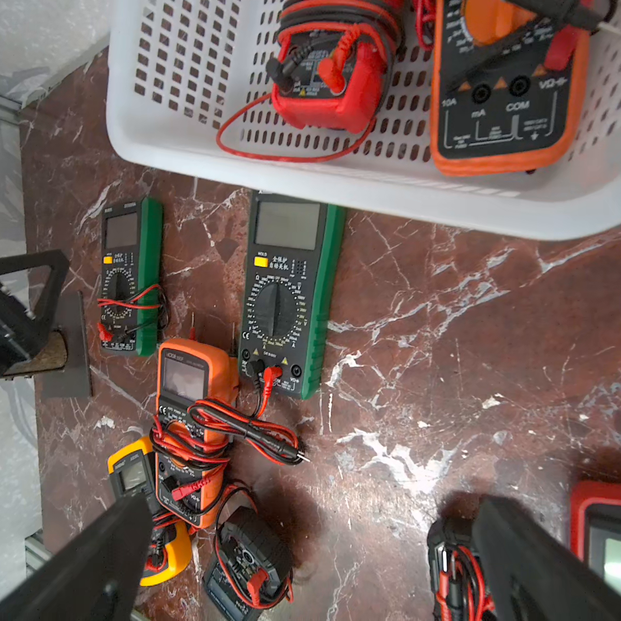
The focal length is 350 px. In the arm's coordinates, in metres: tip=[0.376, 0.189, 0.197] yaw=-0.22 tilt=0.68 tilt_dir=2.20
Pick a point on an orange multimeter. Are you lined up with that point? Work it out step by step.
Orange multimeter: pixel (502, 86)
Where the gripper would land if lowered straight down: (445, 379)
Error right in the image ≈ 0.034 m
Error up in the image ≈ 0.167 m
Image right, in the arm's axes = (cos(yaw), sin(yaw)) = (cos(-0.22), sin(-0.22)) = (0.976, -0.218)
Image up, in the arm's axes = (-sin(yaw), cos(yaw)) = (0.218, 0.976)
Move = error right × image right + error up × image up = 0.034 × (0.976, -0.218) + 0.167 × (0.218, 0.976) = (0.070, 0.156) m
New position = tip + move = (0.376, 0.189) + (0.070, 0.156) = (0.446, 0.345) m
Length of the move = √(0.070² + 0.156²) = 0.171 m
Lined up (within 0.02 m)? 0.171 ≥ 0.02, so no
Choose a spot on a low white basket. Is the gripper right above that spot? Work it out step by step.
Low white basket: pixel (169, 150)
Where the gripper would land if lowered straight down: (445, 379)
Error right in the image ≈ -0.166 m
Error up in the image ≈ 0.150 m
Image right, in the arm's axes = (cos(yaw), sin(yaw)) = (cos(-0.22), sin(-0.22)) = (0.976, -0.218)
Image up, in the arm's axes = (-sin(yaw), cos(yaw)) = (0.218, 0.976)
Move = error right × image right + error up × image up = -0.166 × (0.976, -0.218) + 0.150 × (0.218, 0.976) = (-0.129, 0.183) m
New position = tip + move = (0.376, 0.189) + (-0.129, 0.183) = (0.247, 0.372) m
Length of the move = √((-0.129)² + 0.183²) = 0.224 m
Lined up (within 0.02 m)? 0.224 ≥ 0.02, so no
